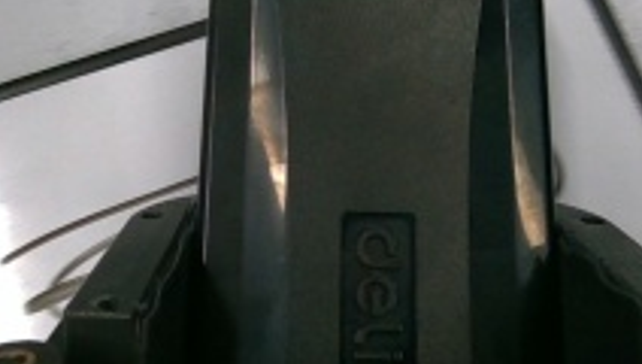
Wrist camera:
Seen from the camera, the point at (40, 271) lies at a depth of 4.5 inches.
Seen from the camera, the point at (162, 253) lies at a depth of 2.9 inches.
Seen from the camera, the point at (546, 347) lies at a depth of 3.0 inches.
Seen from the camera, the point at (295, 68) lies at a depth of 3.2 inches.
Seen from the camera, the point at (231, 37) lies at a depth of 3.3 inches.
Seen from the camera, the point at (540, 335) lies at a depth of 3.0 inches.
